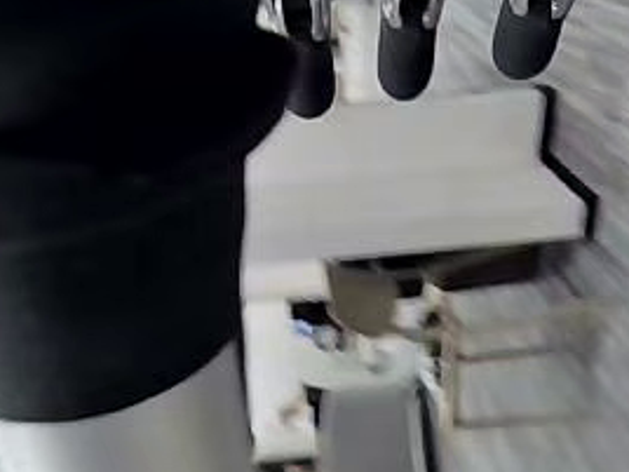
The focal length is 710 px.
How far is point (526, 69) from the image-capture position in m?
0.174

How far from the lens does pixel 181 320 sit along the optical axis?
0.272 feet

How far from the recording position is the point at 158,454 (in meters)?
0.098

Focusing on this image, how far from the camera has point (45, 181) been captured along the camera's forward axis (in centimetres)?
6.2

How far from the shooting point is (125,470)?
0.097 m

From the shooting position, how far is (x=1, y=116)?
0.058 m

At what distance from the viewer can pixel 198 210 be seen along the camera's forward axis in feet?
0.244

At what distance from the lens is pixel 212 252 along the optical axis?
0.087 m

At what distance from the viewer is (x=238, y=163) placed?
87 mm
